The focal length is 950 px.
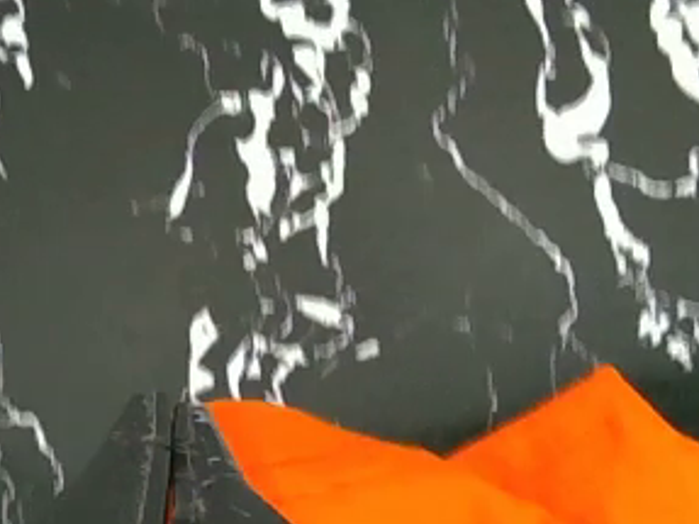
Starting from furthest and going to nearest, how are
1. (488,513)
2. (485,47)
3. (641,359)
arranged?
(485,47) > (641,359) > (488,513)

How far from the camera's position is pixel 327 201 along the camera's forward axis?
0.272 m

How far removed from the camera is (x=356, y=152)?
277 mm

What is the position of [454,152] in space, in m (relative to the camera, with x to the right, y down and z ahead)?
(0.028, -0.030, 0.276)

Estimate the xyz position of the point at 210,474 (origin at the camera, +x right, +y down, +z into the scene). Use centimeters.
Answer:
(-1.7, 2.5, 11.2)

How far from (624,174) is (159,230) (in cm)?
12.8

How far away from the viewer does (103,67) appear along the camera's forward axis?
292 millimetres

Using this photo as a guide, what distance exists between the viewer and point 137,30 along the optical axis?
29.7 cm

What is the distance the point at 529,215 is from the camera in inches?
10.54

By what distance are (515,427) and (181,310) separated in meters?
0.093

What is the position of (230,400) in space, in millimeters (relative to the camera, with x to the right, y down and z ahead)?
(-32, 37, 250)

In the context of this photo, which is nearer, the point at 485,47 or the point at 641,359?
the point at 641,359

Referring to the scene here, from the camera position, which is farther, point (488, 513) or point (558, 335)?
point (558, 335)

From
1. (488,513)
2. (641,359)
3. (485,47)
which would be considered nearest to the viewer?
(488,513)

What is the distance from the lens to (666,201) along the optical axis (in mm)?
268

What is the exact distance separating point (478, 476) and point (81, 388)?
0.107 m

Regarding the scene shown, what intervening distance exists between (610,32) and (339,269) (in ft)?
0.342

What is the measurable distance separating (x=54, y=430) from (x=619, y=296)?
153mm

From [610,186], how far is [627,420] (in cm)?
6.6

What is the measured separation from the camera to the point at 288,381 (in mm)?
252

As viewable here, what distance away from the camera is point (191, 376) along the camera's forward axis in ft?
0.830

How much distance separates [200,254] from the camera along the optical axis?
0.874 ft
